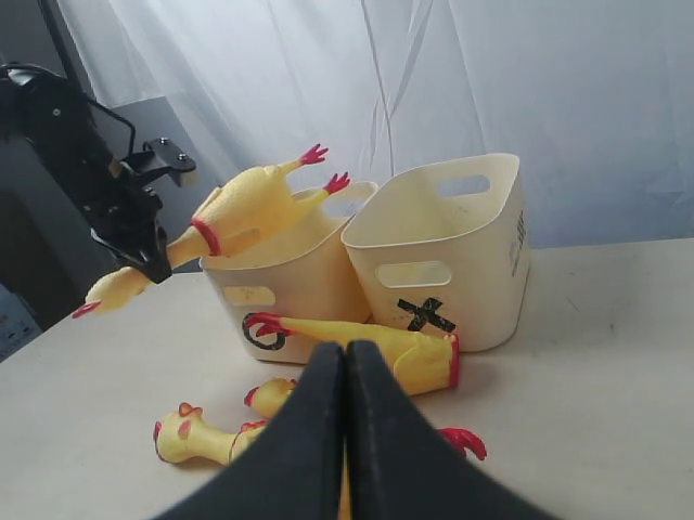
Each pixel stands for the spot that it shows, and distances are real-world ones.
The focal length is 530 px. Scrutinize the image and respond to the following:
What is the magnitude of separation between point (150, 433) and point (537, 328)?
0.448 metres

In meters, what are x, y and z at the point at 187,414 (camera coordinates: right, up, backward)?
(-0.160, -0.179, -0.543)

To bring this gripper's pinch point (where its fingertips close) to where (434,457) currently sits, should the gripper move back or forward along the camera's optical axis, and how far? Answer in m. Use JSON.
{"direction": "back", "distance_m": 0.048}

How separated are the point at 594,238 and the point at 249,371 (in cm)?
54.8

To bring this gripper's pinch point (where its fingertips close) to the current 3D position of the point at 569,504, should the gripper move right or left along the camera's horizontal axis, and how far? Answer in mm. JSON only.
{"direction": "right", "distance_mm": 158}

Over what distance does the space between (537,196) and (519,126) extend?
0.115m

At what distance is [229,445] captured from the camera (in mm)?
498

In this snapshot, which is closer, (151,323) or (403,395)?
(403,395)

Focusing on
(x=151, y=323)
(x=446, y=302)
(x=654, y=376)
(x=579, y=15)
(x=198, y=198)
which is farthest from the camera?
(x=198, y=198)

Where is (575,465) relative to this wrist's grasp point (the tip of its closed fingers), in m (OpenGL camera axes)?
(0.173, -0.140, -0.290)

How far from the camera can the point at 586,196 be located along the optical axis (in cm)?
79.5

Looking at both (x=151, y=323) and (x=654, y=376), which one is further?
(x=151, y=323)

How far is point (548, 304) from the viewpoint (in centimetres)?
60.4

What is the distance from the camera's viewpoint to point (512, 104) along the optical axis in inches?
30.65

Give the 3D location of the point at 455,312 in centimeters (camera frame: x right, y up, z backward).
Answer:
(11.2, -7.6, -54.2)

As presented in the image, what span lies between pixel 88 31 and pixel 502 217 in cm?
101.7

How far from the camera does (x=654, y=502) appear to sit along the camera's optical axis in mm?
364

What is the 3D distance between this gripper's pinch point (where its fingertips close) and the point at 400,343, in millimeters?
403

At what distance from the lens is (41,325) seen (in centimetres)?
175.7

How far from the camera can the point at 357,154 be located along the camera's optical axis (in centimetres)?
94.4

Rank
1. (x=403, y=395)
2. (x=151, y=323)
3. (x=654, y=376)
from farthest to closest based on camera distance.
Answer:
(x=151, y=323) → (x=654, y=376) → (x=403, y=395)

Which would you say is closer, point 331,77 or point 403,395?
point 403,395

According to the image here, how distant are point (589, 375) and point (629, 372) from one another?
0.108 ft

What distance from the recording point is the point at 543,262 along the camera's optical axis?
688 mm

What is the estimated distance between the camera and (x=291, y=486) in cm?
6.5

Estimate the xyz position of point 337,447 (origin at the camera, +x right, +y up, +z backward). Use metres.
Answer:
(-0.001, -0.033, -0.083)

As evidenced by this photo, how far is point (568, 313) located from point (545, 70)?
0.350m
